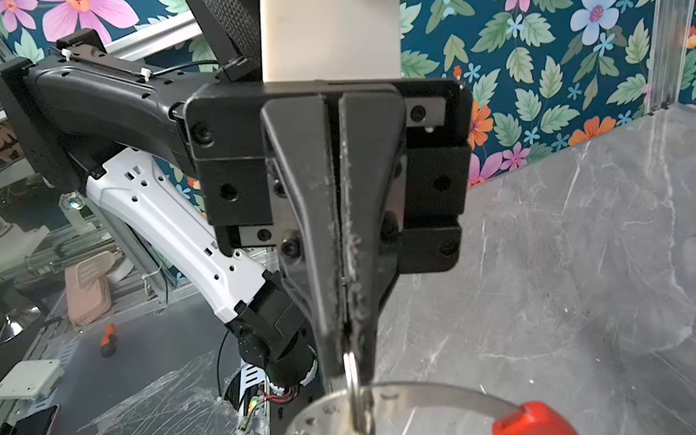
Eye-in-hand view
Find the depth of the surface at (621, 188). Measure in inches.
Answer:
Approx. 24.0 inches.
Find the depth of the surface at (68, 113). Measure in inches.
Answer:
Approx. 12.8 inches.
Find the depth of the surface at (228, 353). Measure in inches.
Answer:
Approx. 23.6 inches.
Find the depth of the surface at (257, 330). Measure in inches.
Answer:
Approx. 17.1 inches.
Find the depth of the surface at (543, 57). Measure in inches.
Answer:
Approx. 28.7 inches.
